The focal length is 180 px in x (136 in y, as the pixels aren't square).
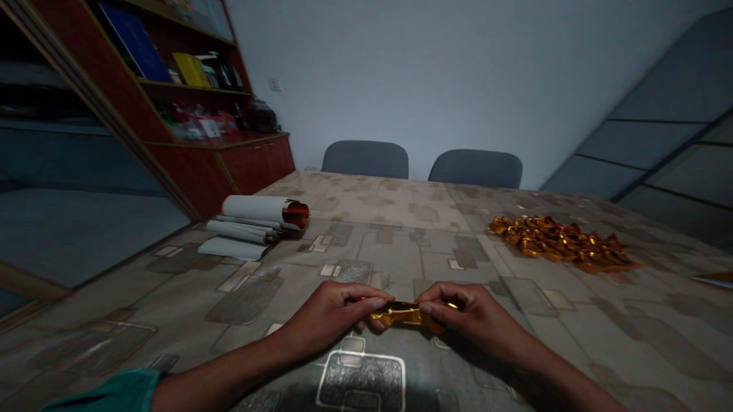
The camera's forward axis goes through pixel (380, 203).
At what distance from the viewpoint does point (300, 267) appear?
0.324m

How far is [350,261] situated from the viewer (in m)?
0.344

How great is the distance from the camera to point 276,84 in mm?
1404

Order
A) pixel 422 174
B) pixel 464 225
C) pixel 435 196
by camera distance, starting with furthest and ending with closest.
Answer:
pixel 422 174, pixel 435 196, pixel 464 225

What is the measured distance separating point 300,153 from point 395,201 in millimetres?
1480

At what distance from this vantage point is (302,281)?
0.303 meters

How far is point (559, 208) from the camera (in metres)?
0.633

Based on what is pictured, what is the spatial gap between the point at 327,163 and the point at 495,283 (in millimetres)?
817

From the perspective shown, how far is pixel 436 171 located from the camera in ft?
2.677

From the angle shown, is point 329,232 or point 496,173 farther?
point 496,173

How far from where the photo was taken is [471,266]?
35.7 centimetres

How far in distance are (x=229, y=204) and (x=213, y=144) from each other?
131.3 cm

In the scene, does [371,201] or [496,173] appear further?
[496,173]

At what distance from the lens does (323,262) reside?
0.340 meters

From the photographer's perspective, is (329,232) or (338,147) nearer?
(329,232)

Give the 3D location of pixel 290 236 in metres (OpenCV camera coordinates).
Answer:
(-0.189, 0.092, 0.377)

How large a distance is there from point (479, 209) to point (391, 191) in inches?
11.96

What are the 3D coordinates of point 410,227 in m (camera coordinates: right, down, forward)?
(0.077, 0.083, 0.461)

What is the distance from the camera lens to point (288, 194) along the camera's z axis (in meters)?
0.577

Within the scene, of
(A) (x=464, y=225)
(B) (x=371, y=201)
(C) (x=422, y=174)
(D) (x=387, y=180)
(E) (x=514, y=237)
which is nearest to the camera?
(E) (x=514, y=237)

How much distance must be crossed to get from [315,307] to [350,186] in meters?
0.534

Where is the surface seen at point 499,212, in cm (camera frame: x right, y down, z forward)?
(38.1, 3.6, 57.6)

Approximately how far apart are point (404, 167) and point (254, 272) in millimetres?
758
